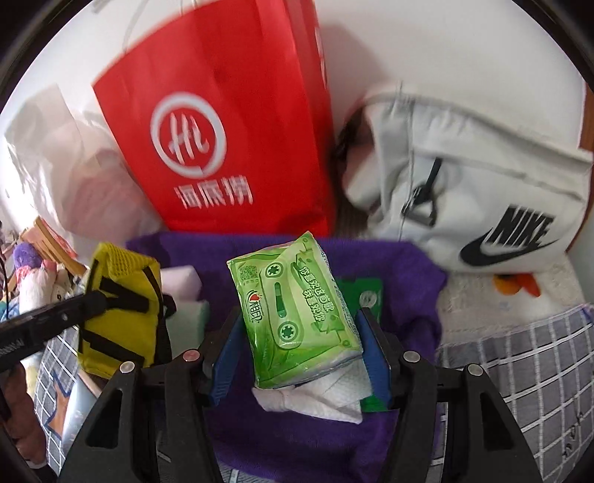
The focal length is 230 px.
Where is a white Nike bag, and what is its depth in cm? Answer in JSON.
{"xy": [459, 180], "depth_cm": 15.0}
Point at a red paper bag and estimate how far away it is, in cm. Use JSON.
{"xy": [217, 108], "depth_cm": 14.6}
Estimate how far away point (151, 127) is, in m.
0.160
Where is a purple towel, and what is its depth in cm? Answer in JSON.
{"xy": [279, 446], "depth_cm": 12.8}
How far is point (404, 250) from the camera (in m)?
0.196
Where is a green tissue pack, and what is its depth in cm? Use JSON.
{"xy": [302, 333], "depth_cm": 9.8}
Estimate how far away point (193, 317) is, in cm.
18.5
